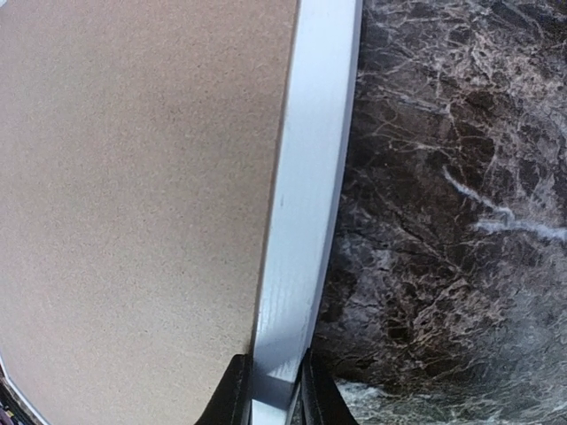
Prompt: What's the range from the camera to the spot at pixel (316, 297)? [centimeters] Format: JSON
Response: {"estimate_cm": 8.5}

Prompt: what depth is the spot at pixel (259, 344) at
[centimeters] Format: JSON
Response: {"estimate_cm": 8.8}

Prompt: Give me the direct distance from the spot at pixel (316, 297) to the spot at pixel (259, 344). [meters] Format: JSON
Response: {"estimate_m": 0.024}

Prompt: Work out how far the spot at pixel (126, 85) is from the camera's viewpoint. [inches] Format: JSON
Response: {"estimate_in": 4.1}

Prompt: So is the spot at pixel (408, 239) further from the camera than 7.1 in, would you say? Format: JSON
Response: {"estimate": false}

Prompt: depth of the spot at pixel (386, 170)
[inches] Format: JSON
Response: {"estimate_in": 3.2}

